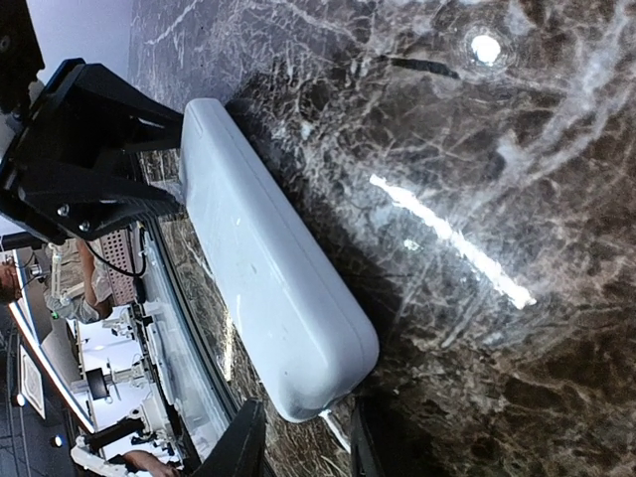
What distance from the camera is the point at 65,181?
0.13 metres

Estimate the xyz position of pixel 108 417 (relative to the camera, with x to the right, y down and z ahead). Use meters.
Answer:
(-1.991, 1.781, 2.676)

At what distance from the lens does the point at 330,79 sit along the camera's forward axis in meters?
0.08

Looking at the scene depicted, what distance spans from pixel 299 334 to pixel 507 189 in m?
0.06

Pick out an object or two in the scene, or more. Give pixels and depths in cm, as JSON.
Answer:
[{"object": "remote control", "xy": [268, 278], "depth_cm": 8.9}]

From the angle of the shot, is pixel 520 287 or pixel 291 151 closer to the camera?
pixel 520 287

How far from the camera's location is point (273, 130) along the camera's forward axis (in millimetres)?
111

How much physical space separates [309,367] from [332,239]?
3.5 cm

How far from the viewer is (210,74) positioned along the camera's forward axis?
15.5cm

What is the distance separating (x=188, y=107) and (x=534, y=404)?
0.512ft

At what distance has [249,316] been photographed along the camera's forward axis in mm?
106

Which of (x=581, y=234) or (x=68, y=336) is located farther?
(x=68, y=336)

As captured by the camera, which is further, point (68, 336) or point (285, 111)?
point (68, 336)

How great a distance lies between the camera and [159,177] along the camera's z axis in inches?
12.59

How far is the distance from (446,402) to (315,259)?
0.05 m

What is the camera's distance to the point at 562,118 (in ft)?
0.13

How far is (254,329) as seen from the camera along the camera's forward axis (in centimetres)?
10.5

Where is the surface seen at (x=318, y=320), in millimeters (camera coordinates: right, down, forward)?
(2, 19, 76)
